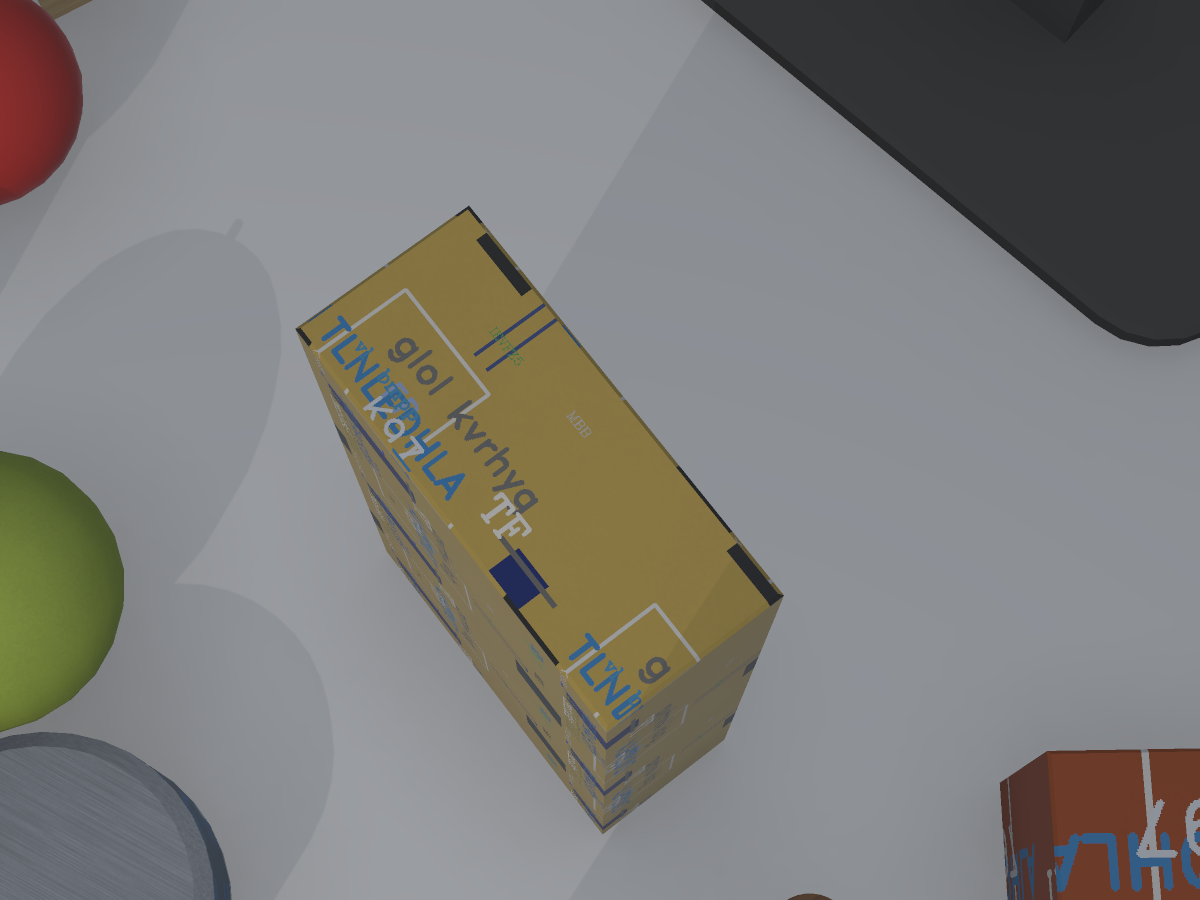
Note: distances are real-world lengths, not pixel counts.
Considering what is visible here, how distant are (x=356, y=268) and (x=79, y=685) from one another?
13.7 centimetres

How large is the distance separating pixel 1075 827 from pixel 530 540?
175mm

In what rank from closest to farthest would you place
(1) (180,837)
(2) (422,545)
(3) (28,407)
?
(2) (422,545) → (1) (180,837) → (3) (28,407)

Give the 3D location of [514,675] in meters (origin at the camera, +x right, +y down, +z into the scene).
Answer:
(-0.018, 0.049, 0.470)

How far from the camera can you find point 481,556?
384mm

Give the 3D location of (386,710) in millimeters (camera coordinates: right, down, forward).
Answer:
(-55, 67, 561)

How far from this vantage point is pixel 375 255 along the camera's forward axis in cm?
59.4

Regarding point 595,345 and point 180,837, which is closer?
point 180,837

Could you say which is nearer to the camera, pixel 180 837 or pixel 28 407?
pixel 180 837

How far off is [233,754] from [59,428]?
0.10 m

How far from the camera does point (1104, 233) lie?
58.6 cm

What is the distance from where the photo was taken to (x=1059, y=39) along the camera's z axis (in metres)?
0.60

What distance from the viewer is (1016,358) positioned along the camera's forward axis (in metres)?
0.59

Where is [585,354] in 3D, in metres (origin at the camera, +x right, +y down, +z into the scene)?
(-0.003, -0.017, 0.394)

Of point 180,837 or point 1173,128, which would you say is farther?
point 1173,128

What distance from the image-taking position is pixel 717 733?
1.735ft

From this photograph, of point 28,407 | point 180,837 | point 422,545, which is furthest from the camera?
point 28,407

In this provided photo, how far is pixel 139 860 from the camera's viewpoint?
0.52 meters

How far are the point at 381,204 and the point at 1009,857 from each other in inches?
9.47

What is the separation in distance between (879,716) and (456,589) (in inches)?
5.93

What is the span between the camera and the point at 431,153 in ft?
1.98

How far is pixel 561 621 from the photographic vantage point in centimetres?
38.1

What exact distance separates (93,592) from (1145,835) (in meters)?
0.25
